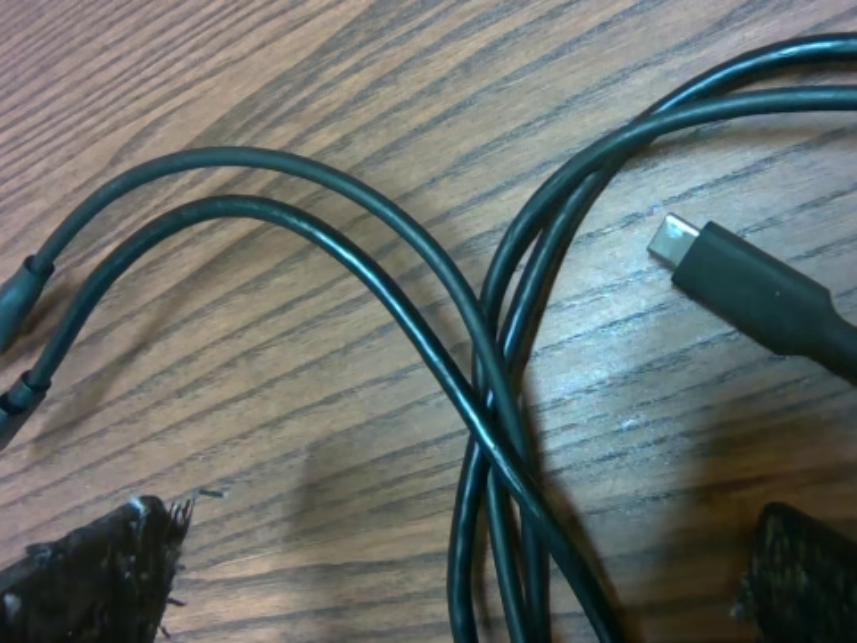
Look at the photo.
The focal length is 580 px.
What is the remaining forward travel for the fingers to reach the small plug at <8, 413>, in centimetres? 5.0 cm.
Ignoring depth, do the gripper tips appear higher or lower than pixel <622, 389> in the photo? Lower.
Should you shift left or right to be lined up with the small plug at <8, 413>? Left.
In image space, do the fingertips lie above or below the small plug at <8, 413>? Below.
